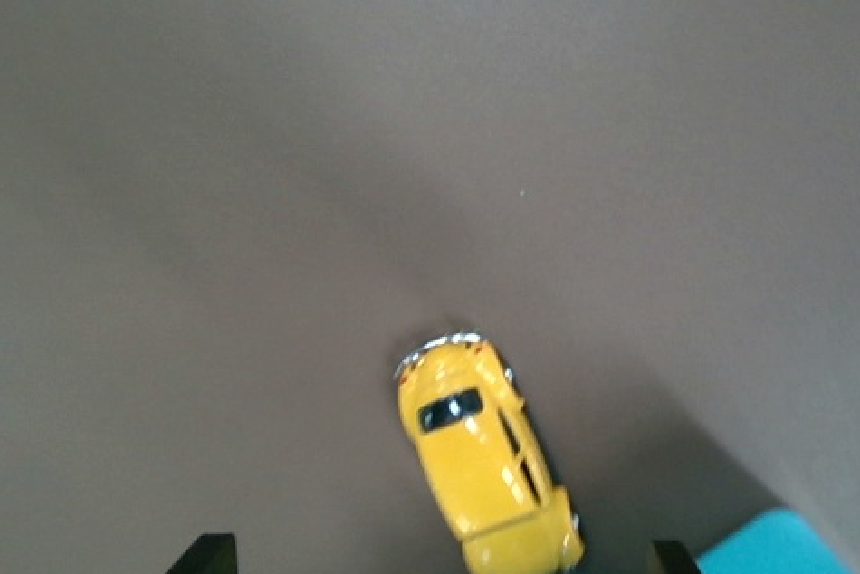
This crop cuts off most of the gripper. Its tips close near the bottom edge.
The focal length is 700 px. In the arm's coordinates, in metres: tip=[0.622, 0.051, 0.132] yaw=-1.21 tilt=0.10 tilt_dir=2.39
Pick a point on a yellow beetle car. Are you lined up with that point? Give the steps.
Yellow beetle car: at (513, 518)
Spot straight below the gripper: (487, 417)
Error right in the picture ~ 0.009 m
Error up in the picture ~ -0.041 m
Picture right, in the arm's axes = (cos(yaw), sin(yaw)) = (cos(-1.21), sin(-1.21)) = (0.353, -0.936)
Picture up, in the arm's axes = (-sin(yaw), cos(yaw)) = (0.936, 0.353)
Move = error right * picture right + error up * picture up = 0.009 * (0.353, -0.936) + (-0.041) * (0.936, 0.353) = (-0.035, -0.023) m
Goal = tip + move = (0.622, 0.051) + (-0.035, -0.023) = (0.587, 0.028) m
Distance to move = sqrt((-0.035)**2 + (-0.023)**2) = 0.042 m
Lined up (within 0.02 m)? 0.042 >= 0.02, so no
